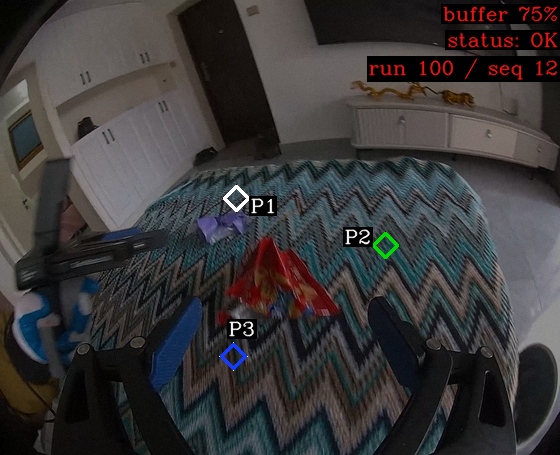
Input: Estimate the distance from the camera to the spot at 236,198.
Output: 347 mm
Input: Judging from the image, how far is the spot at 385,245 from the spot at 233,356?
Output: 177 mm
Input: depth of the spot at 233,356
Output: 160 mm
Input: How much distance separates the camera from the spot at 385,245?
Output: 203 mm
